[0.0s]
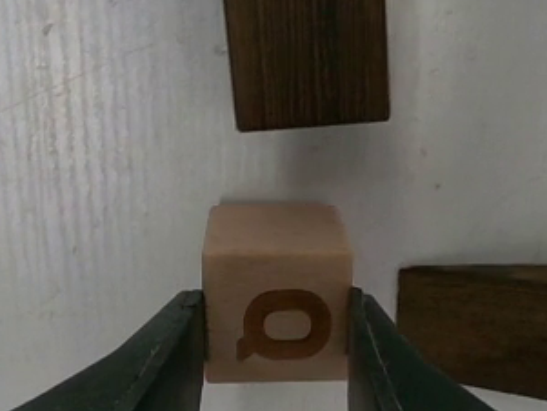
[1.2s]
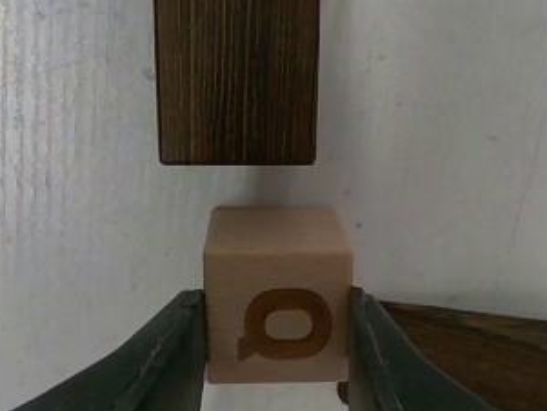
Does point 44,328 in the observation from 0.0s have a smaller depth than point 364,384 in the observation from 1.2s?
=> nope
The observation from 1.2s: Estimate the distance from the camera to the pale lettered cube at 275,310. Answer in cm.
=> 14.2
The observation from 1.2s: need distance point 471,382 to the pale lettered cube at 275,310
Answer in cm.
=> 5.6
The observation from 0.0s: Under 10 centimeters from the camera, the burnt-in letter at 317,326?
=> nope
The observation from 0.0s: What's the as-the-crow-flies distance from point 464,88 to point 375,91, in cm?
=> 3.8
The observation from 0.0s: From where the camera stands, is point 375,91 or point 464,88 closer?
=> point 375,91
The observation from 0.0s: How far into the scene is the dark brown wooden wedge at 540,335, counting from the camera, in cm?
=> 16.2
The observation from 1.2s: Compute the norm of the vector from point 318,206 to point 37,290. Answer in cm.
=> 7.0
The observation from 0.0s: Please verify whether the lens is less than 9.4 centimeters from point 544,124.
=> nope
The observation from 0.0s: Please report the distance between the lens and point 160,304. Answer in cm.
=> 17.9
